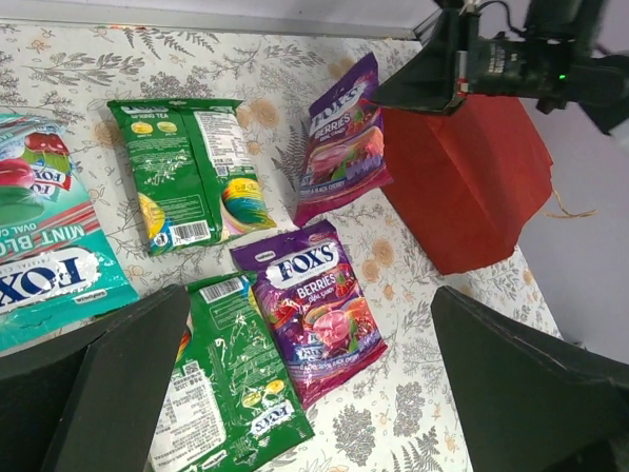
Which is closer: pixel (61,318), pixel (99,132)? Pixel (61,318)
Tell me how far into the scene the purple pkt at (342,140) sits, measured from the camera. 45.3 centimeters
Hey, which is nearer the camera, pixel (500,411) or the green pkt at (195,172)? Pixel (500,411)
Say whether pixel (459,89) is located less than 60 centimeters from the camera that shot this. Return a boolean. True
